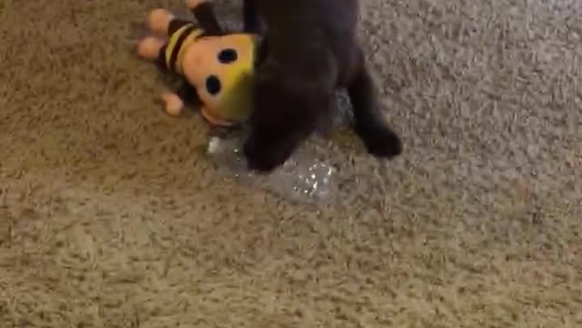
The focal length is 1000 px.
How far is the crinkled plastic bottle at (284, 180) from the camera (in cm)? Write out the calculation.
Edge pixels: (206, 150), (334, 184)
Actual span: about 18.7 cm
Span in pixels = sqrt((334 - 206)^2 + (184 - 150)^2) = 132 px
Depth = focal length * actual span / span in pixels = 1000 * 18.7 / 132 = 141.7 cm
